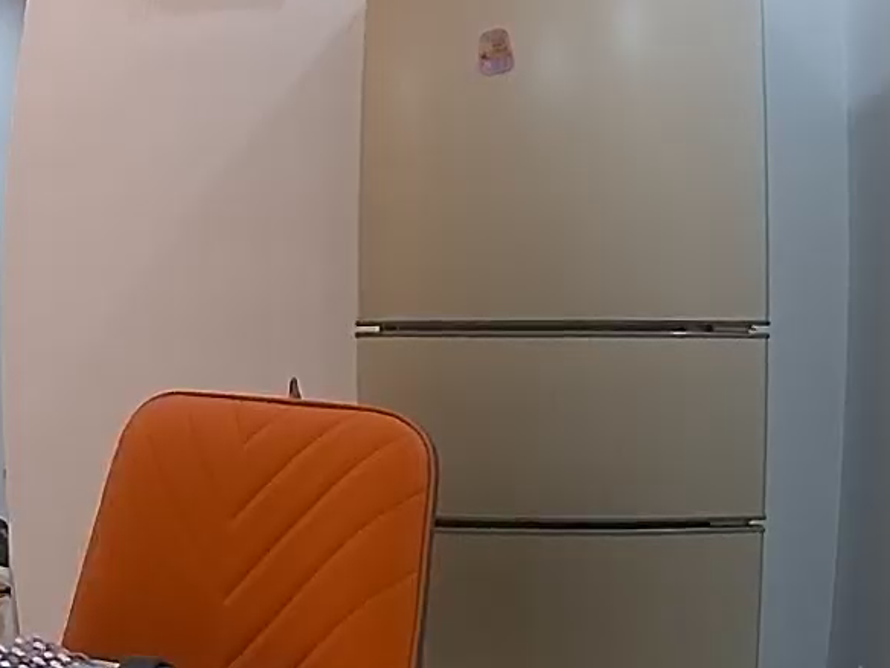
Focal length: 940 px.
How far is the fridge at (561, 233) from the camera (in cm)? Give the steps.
Actual size ≈ 51.3 cm
Opposite edges: (360, 231), (765, 236)
Apparent size = sqrt((765 - 360)^2 + (236 - 231)^2) = 405 px
Depth = focal length * actual size / apparent size = 940 * 51.3 / 405 = 119.1 cm
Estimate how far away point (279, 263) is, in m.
1.667
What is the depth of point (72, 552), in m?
1.717
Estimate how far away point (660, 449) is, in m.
1.170
